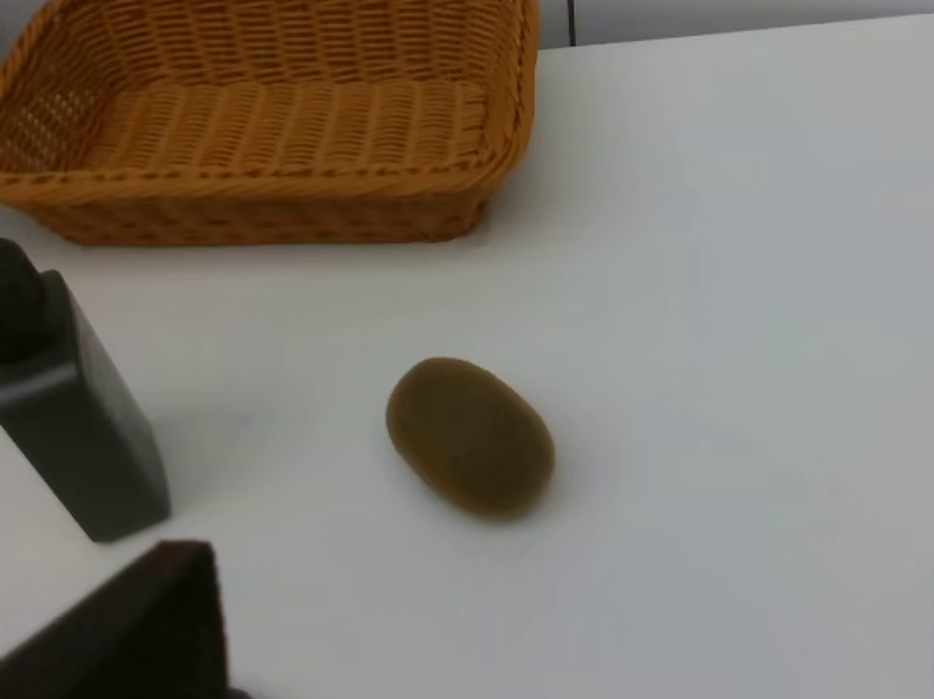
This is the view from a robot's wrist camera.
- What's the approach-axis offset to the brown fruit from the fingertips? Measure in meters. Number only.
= 0.276
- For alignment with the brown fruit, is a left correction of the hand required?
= Yes
